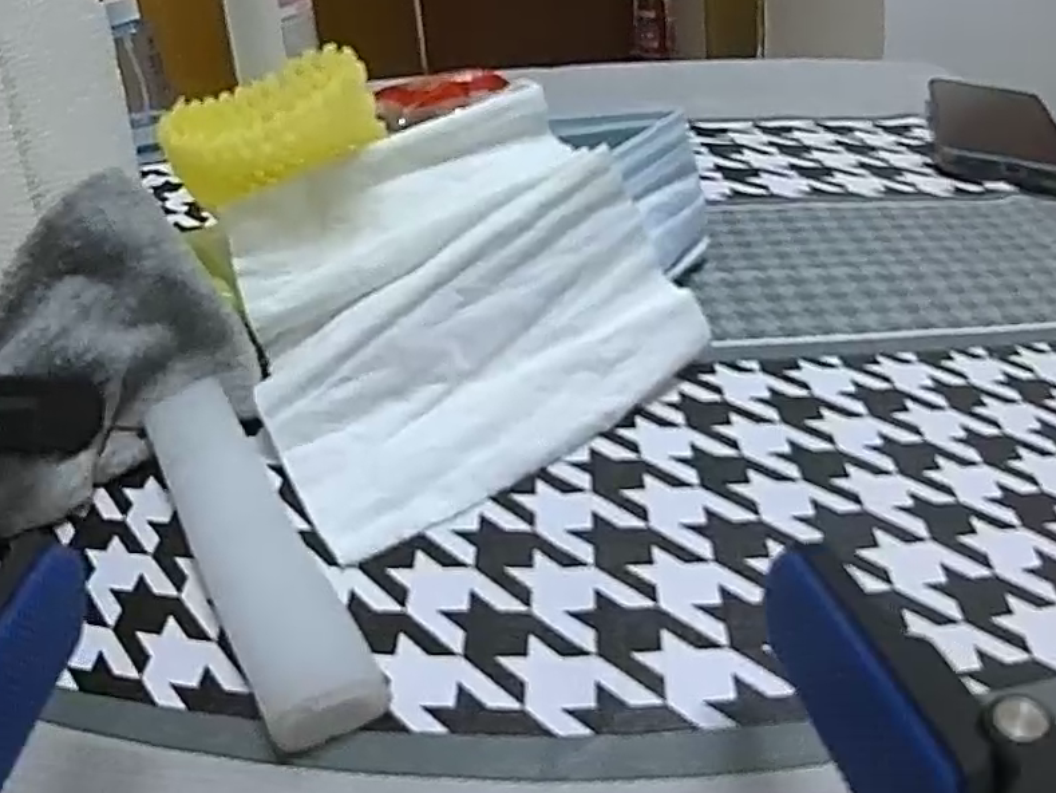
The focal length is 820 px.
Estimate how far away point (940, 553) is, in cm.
14.0
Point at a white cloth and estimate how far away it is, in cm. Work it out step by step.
Pixel: (461, 299)
Edges: (258, 404), (638, 216)
Span in pixels = √((638 - 258)² + (404 - 216)²) = 424 px
Actual span ≈ 11.4 cm
Depth = focal length × actual span / span in pixels = 820 × 11.4 / 424 = 22.0 cm
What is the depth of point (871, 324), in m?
0.22
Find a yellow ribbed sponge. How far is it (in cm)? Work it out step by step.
Pixel: (237, 142)
Edges: (172, 168), (367, 84)
Span in pixels = √((367 - 172)² + (168 - 84)²) = 212 px
Actual span ≈ 6.3 cm
Depth = focal length × actual span / span in pixels = 820 × 6.3 / 212 = 24.4 cm
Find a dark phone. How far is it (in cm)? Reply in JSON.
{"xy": [989, 135], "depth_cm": 33.0}
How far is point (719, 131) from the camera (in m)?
0.40
